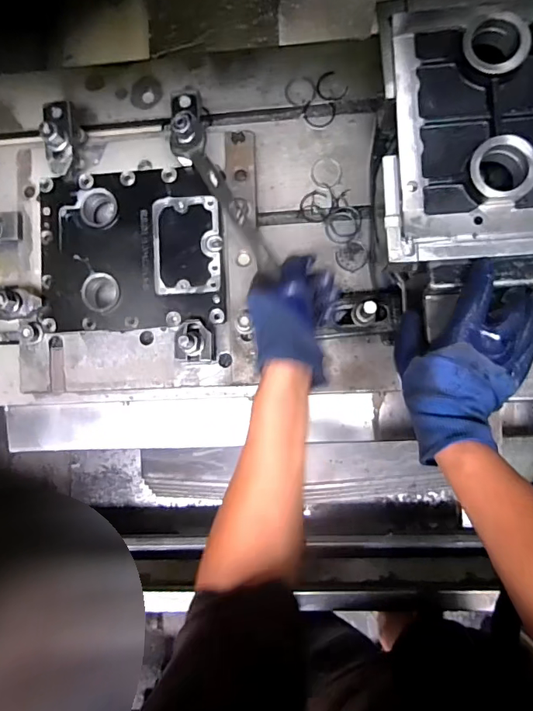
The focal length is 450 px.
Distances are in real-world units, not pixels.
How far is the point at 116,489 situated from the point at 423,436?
0.842 m

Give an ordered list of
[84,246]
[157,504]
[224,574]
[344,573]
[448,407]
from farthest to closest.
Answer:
[157,504] > [344,573] > [84,246] > [448,407] > [224,574]

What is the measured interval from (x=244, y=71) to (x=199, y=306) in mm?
342

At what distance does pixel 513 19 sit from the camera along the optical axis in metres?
0.396

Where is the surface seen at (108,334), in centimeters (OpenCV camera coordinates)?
(-21.4, -2.7, 62.0)

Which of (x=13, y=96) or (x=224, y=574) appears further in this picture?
(x=13, y=96)

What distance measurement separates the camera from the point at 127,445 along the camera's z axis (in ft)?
2.587

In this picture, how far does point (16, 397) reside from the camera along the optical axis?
2.166 ft

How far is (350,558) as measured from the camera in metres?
0.863

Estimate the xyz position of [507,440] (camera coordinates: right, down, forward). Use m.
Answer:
(0.340, 0.120, 0.628)

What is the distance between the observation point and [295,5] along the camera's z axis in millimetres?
894

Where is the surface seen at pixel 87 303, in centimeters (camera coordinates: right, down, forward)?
(-23.6, -6.7, 60.5)

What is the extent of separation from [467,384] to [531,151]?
207 millimetres

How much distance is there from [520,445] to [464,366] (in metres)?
0.313

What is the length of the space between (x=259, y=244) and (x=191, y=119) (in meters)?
0.213

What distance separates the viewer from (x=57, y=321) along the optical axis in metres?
0.613

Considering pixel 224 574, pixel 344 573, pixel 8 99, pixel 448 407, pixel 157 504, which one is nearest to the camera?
pixel 224 574

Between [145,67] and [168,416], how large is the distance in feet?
1.775

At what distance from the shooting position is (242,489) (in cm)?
38.2

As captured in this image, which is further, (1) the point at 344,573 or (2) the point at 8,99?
(1) the point at 344,573

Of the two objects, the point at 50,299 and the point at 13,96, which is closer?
the point at 50,299

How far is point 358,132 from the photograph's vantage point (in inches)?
24.56

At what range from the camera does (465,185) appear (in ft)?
1.338
